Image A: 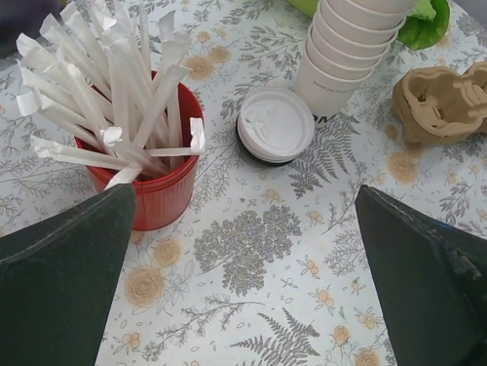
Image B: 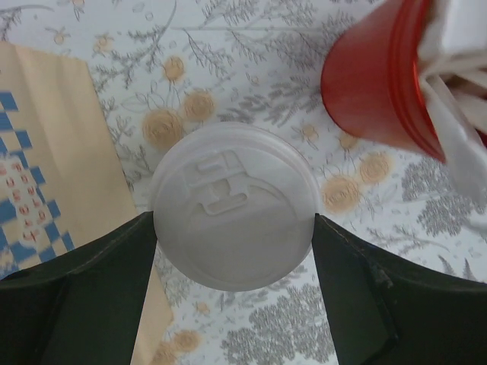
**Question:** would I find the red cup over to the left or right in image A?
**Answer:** left

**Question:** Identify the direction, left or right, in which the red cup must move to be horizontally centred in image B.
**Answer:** left

